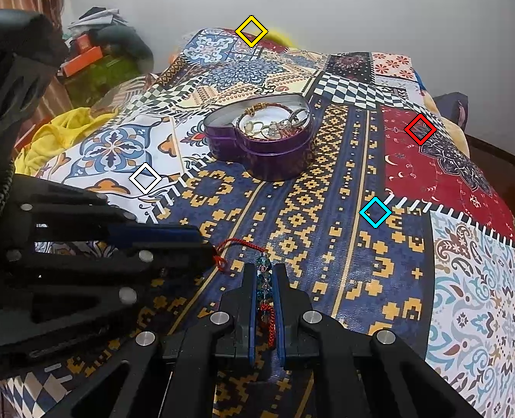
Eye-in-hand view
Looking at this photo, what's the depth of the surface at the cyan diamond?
14.0 cm

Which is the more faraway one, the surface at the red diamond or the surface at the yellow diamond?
the surface at the yellow diamond

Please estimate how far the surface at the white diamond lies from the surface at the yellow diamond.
140.4 cm

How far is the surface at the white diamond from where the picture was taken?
20.1 cm

